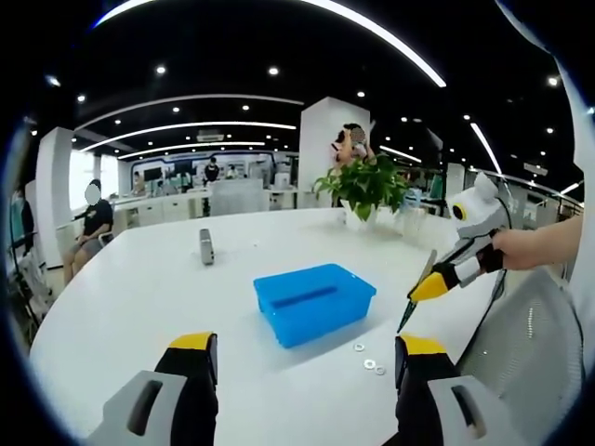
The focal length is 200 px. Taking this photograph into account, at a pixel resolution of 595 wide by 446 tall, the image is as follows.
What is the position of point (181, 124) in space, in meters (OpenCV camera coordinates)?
(-2.753, -2.565, 3.046)

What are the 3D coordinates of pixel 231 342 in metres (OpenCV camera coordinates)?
(-0.109, 0.143, 0.237)

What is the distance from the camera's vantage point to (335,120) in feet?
8.681

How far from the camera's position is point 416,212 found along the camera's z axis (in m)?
0.621

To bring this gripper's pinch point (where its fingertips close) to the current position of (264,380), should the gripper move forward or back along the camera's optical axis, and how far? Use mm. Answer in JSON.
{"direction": "forward", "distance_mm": 69}

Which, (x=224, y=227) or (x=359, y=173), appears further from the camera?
(x=224, y=227)

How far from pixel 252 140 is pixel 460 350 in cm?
525.0

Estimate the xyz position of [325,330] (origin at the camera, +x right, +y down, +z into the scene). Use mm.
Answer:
(26, 128, 263)

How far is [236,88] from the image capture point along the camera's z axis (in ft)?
7.616

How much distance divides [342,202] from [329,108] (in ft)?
8.530

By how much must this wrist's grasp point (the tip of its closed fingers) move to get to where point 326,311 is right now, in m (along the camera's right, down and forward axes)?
(0.021, 0.034, 0.130)

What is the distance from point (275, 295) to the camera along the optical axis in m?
0.331

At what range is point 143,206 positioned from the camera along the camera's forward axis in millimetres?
1835

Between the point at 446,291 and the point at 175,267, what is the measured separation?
0.571 meters

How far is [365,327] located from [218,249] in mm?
481

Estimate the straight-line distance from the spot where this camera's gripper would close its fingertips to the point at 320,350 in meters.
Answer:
0.152

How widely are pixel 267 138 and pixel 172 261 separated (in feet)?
15.959

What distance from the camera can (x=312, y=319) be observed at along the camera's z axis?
0.779 feet

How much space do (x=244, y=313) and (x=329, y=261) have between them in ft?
0.926

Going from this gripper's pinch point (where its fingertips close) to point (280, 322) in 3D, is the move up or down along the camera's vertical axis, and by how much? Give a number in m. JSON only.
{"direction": "down", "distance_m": 0.040}

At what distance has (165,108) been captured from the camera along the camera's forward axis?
7.786 ft

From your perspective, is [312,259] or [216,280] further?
[312,259]

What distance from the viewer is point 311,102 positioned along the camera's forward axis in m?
2.924

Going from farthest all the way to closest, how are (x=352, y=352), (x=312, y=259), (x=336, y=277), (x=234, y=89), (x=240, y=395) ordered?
1. (x=234, y=89)
2. (x=312, y=259)
3. (x=336, y=277)
4. (x=352, y=352)
5. (x=240, y=395)

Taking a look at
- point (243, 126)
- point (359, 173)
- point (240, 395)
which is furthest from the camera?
point (243, 126)

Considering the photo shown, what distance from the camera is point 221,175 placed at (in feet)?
14.442
